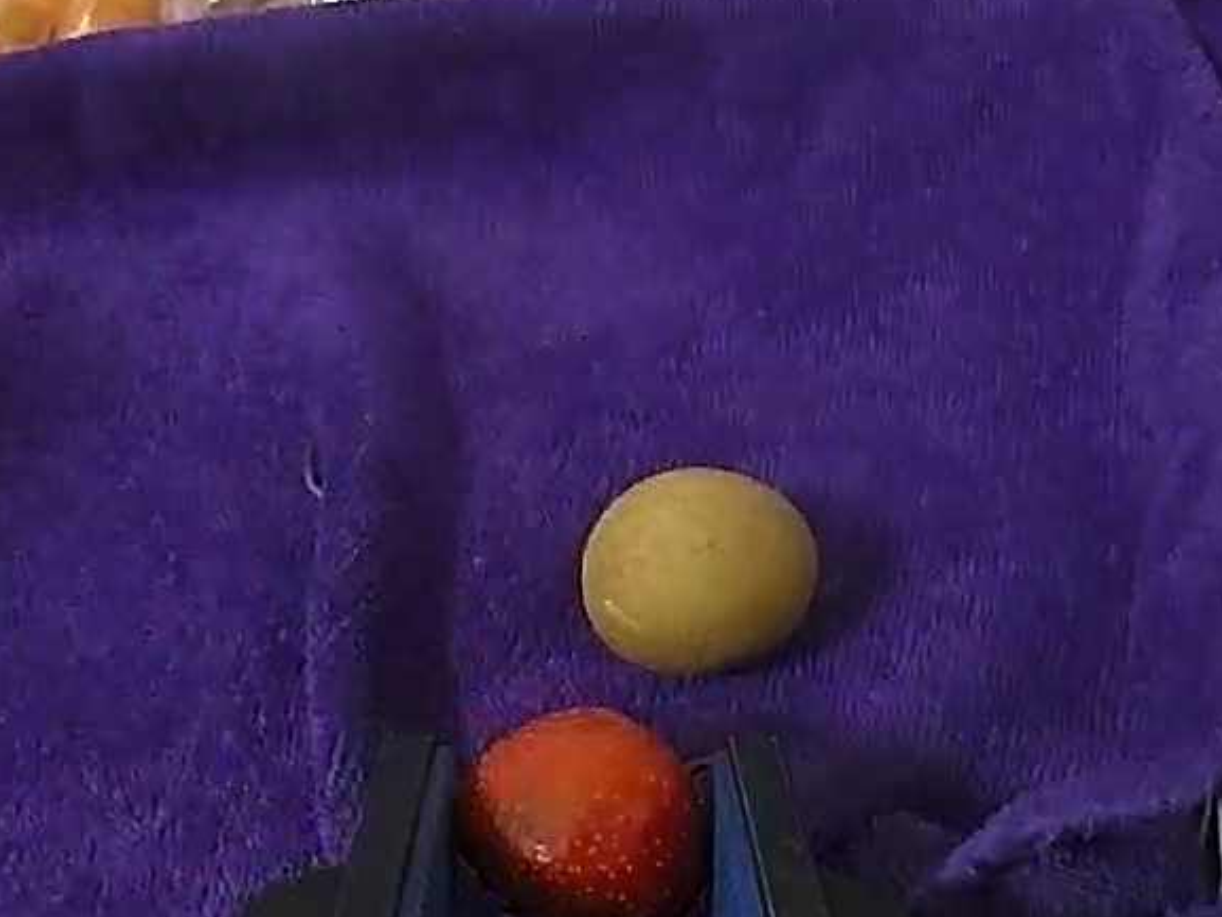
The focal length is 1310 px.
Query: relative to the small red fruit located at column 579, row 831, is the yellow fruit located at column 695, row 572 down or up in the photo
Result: Up.
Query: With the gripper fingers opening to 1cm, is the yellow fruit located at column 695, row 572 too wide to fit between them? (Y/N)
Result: Y.
